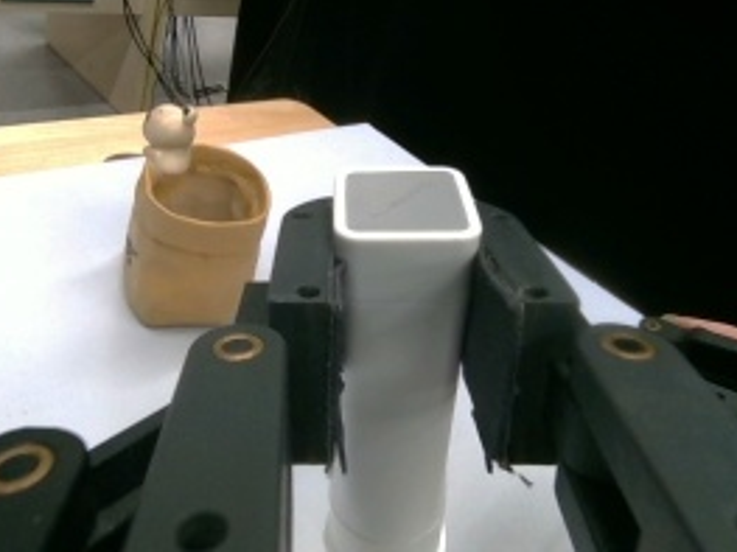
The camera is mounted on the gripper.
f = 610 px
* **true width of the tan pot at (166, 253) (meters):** 0.065
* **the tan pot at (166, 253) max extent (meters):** 0.098
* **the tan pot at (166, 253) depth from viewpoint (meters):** 0.292
